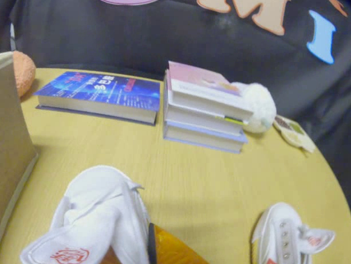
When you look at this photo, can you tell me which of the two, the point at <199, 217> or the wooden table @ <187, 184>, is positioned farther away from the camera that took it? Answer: the wooden table @ <187, 184>
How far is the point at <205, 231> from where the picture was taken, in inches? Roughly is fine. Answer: Its depth is about 8 inches.
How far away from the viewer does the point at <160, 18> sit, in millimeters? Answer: I'd estimate 539 millimeters.
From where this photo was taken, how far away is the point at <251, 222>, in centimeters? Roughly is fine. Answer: Maybe 23 centimeters.
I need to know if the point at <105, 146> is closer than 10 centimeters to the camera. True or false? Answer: false
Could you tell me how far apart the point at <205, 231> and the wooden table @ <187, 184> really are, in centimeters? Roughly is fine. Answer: Around 9 centimeters.
